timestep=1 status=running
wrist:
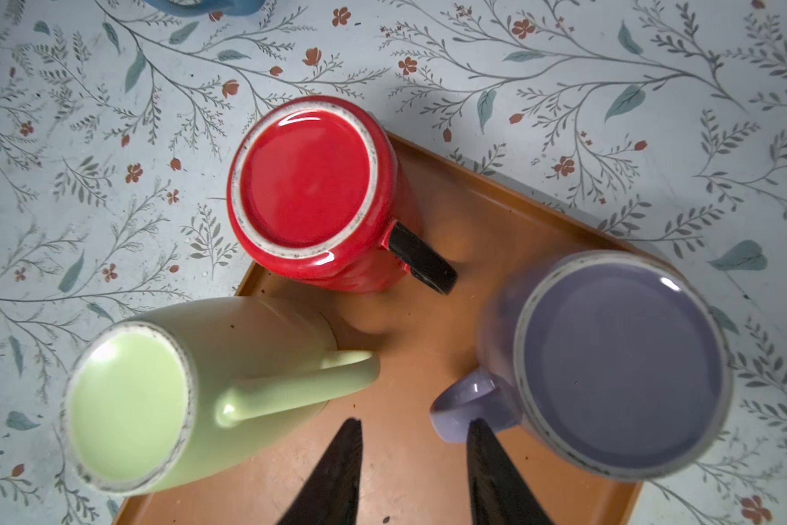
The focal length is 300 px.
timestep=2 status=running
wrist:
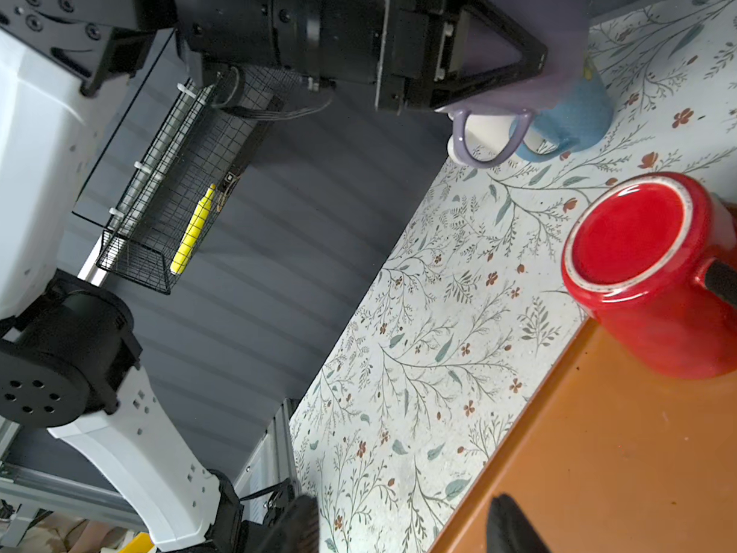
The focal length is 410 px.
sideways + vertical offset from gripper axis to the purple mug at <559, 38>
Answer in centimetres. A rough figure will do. 10 cm right; 10 cm up
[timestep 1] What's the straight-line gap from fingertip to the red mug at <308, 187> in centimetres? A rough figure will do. 10 cm
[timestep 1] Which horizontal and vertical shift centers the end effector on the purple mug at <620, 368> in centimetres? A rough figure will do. 8 cm right; 1 cm up
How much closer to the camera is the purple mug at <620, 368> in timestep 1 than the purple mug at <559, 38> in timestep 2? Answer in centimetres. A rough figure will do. 14 cm
